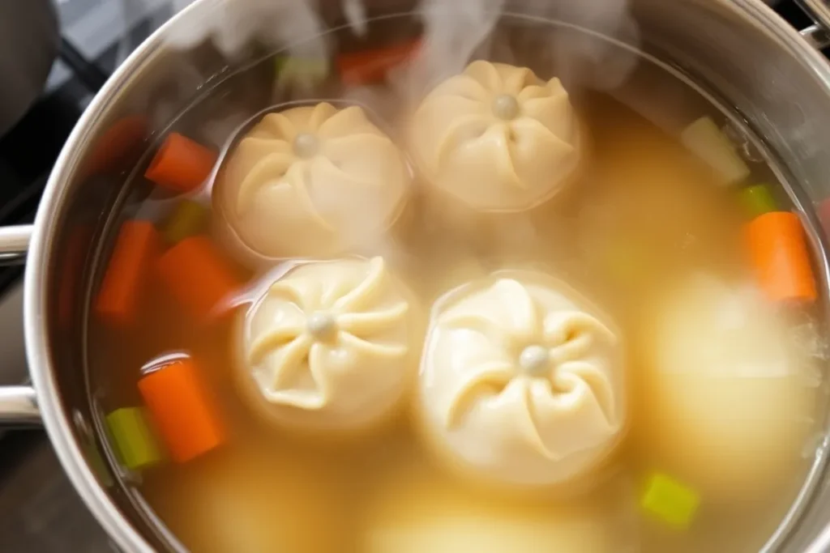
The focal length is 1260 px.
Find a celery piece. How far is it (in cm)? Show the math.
Position in the image: (715, 150)
Edge pixels: (689, 125), (744, 179)
Span in pixels = sqrt((744 - 689)^2 + (179 - 125)^2) = 77 px
Physical span: about 2.4 cm
Distance = focal length * physical span / span in pixels = 1260 * 2.4 / 77 = 39.3 cm
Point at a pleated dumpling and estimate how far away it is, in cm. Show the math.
Position in the image: (521, 381)
Edge pixels: (458, 288), (584, 473)
Span in pixels = sqrt((584 - 458)^2 + (473 - 288)^2) = 224 px
Physical span: about 5.8 cm
Distance = focal length * physical span / span in pixels = 1260 * 5.8 / 224 = 32.6 cm
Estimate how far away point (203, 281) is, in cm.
35.5
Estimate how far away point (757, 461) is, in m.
0.34
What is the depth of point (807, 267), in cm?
36.9
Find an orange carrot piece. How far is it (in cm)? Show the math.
Position in the image: (181, 410)
Edge pixels: (163, 366), (202, 453)
Span in pixels = sqrt((202 - 163)^2 + (453 - 366)^2) = 95 px
Physical span: about 2.6 cm
Distance = focal length * physical span / span in pixels = 1260 * 2.6 / 95 = 34.5 cm
